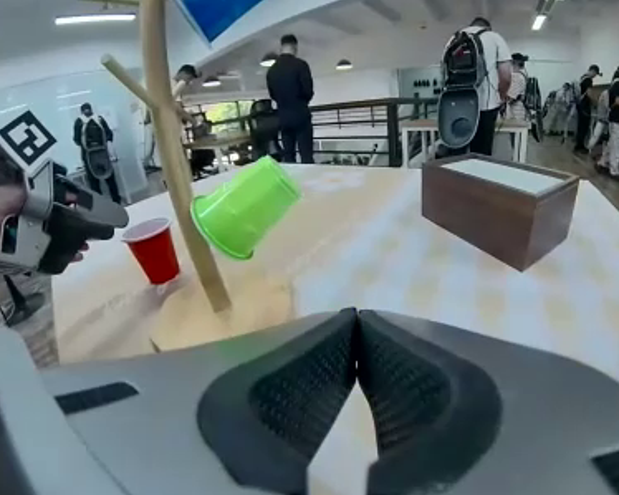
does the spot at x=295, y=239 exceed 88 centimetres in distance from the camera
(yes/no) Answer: No
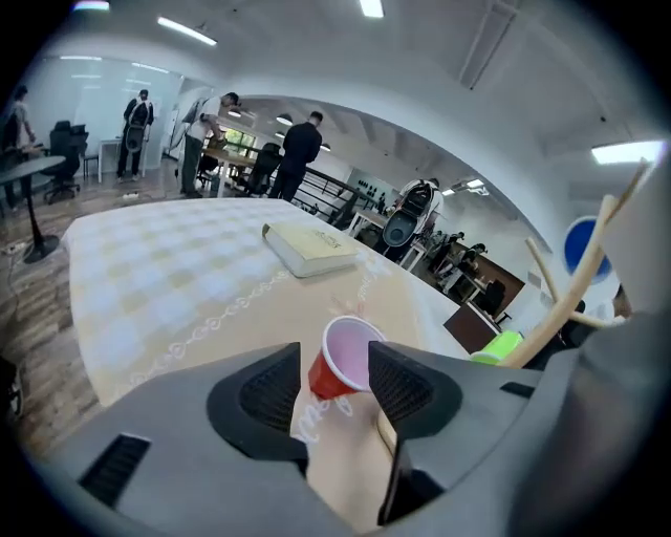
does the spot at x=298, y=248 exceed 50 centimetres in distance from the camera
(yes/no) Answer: No
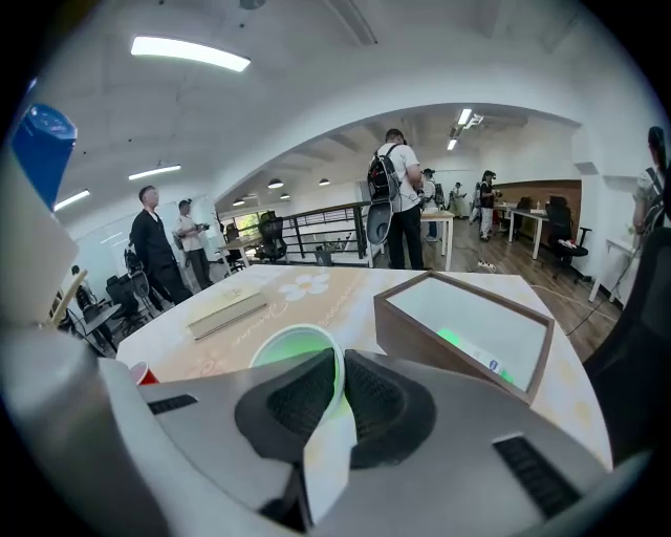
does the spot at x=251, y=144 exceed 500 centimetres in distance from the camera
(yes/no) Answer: No
